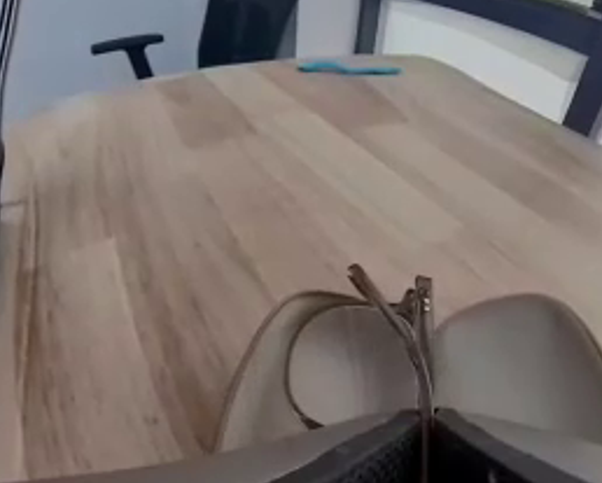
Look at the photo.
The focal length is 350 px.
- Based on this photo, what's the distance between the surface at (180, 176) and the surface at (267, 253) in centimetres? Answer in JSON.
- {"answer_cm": 12.8}
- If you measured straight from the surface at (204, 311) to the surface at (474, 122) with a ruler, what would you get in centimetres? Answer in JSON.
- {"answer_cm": 40.3}
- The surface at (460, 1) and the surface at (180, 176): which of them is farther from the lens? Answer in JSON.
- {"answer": "surface at (460, 1)"}
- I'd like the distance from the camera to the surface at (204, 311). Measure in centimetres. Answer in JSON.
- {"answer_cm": 20.6}
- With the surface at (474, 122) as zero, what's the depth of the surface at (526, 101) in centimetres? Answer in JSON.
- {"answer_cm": 36.6}
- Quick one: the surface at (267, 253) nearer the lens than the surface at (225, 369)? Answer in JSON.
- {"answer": false}
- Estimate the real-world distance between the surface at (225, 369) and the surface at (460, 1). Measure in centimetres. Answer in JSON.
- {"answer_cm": 110.5}
